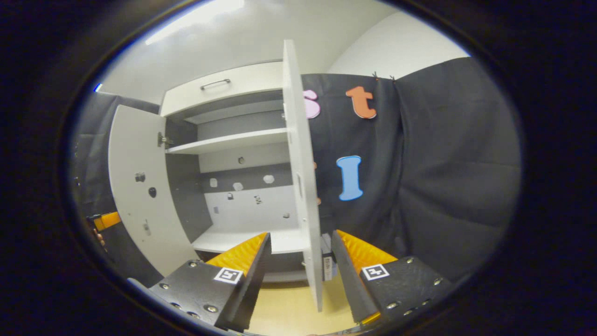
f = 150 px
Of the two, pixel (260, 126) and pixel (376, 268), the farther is pixel (260, 126).
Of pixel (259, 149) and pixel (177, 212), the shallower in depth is pixel (177, 212).
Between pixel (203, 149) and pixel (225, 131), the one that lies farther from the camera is pixel (225, 131).
